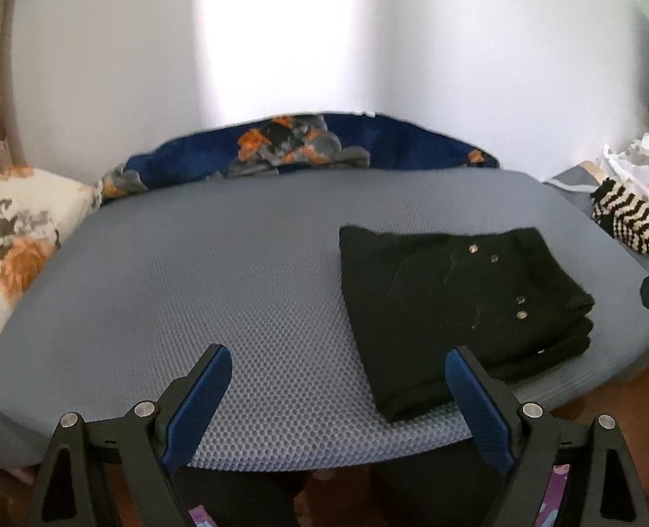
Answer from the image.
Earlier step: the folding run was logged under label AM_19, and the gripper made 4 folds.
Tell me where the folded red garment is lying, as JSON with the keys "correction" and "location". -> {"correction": "the folded garment is black, not red", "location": "on the right side of the grey padded surface"}
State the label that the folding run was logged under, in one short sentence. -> The folding run was logged under label AM_19.
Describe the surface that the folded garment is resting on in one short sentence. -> It is resting on a grey, padded surface with a mesh-like texture.
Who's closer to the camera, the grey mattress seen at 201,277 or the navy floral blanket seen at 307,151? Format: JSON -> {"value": "grey mattress"}
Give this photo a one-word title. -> Folded
